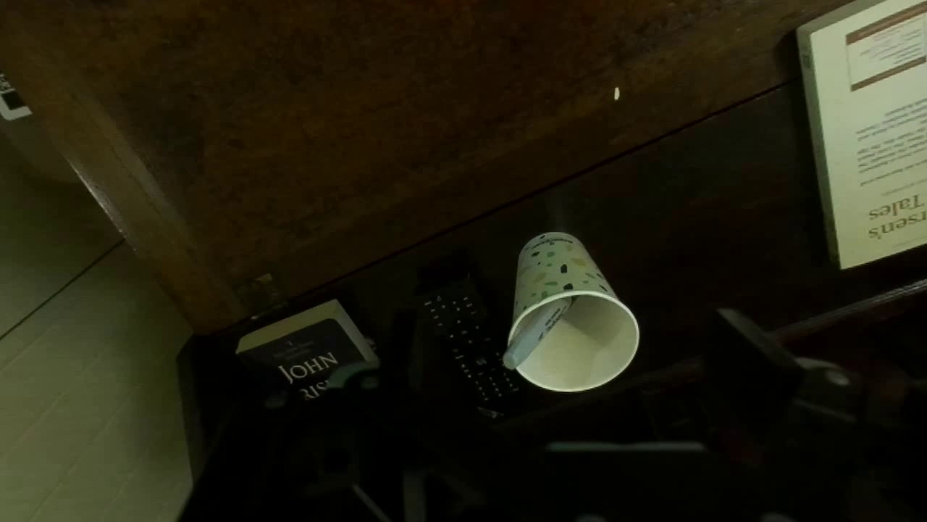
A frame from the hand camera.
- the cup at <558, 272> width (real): 8.4 cm
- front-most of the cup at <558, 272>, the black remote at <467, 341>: the cup
